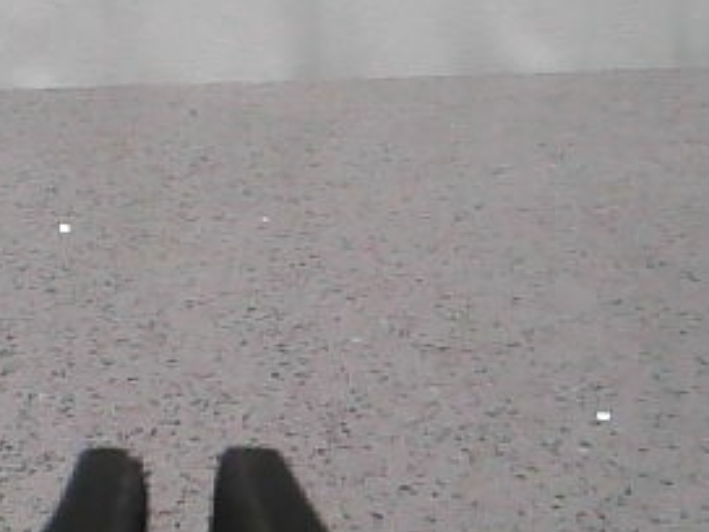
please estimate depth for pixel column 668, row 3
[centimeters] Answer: 64.5 centimeters
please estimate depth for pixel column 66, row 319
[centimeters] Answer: 38.9 centimeters
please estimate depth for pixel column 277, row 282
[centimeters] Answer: 41.6 centimeters
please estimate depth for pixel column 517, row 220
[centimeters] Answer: 46.6 centimeters
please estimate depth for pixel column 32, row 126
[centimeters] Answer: 56.8 centimeters
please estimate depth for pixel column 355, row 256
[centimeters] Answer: 43.6 centimeters
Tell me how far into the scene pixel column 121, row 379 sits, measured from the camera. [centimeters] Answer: 35.6 centimeters
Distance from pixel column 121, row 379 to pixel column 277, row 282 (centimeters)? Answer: 7.7 centimeters
